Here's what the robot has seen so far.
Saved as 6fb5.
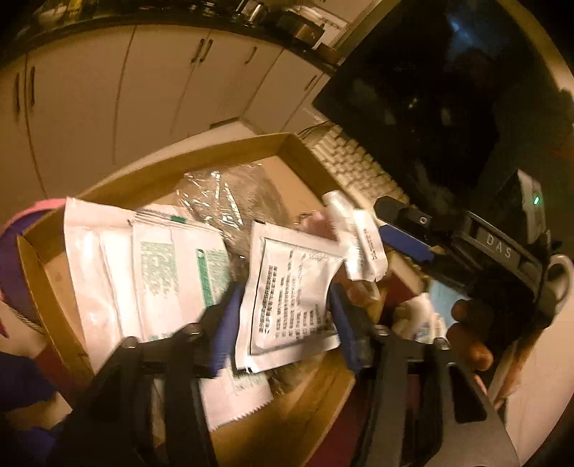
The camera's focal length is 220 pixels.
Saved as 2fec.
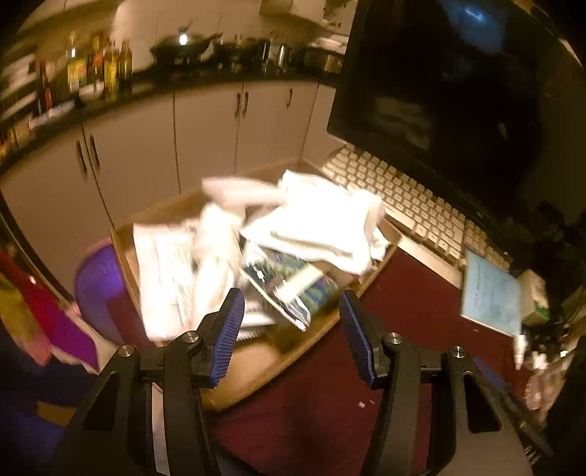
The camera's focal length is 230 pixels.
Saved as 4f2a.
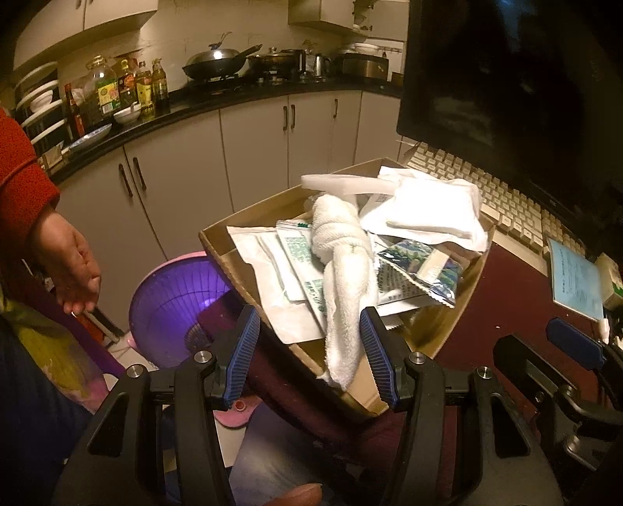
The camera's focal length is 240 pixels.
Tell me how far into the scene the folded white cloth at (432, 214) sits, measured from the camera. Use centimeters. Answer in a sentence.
I'd estimate 19.9 cm.

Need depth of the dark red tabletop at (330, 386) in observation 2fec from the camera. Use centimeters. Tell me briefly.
17.0 cm, roughly.

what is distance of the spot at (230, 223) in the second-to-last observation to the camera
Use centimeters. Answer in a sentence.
Its depth is about 20.6 cm.

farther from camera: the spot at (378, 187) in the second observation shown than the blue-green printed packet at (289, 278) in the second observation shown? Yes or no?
yes

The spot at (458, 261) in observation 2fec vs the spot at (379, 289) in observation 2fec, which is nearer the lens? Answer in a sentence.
I'd say the spot at (379, 289) in observation 2fec.

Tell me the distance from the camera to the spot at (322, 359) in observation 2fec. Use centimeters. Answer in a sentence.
The camera is 18.7 cm from the spot at (322, 359) in observation 2fec.

